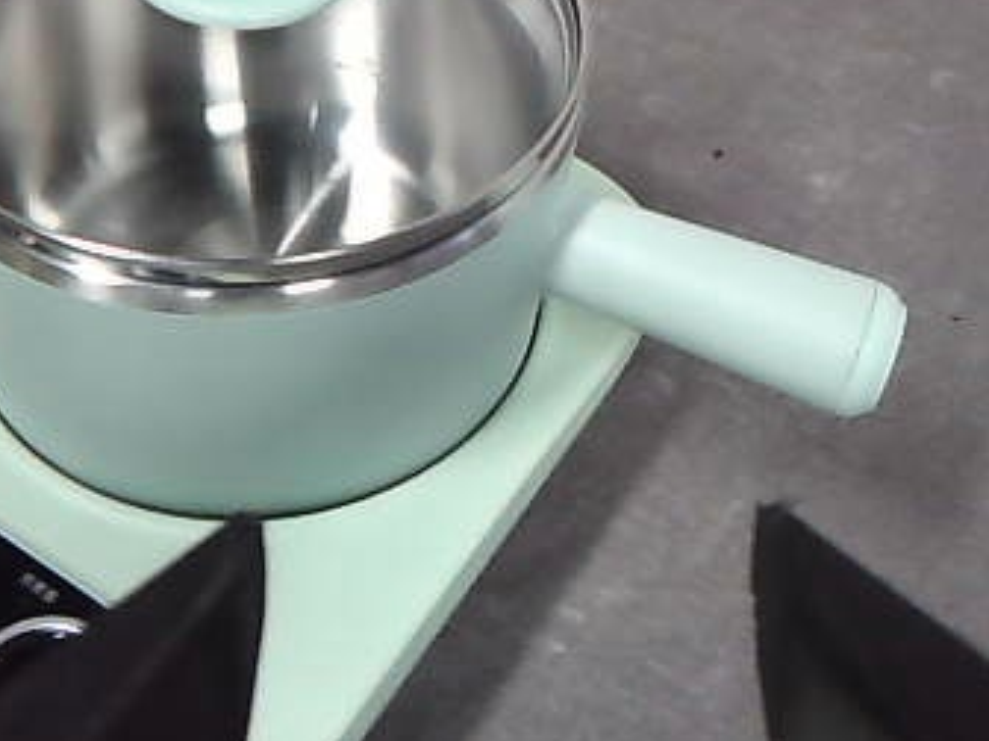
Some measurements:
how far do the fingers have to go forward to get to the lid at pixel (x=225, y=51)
approx. 17.9 centimeters
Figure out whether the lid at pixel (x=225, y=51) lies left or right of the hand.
left
